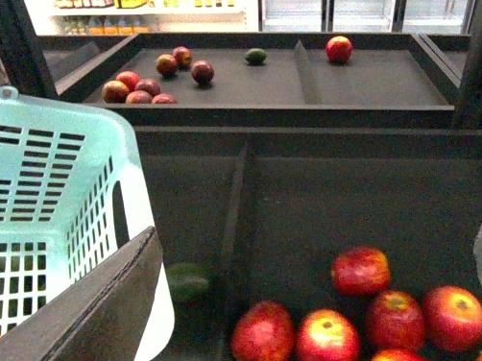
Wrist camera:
Am I, at my fingertips, closer than 7.6 inches to the basket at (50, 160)?
a. No b. Yes
Answer:
a
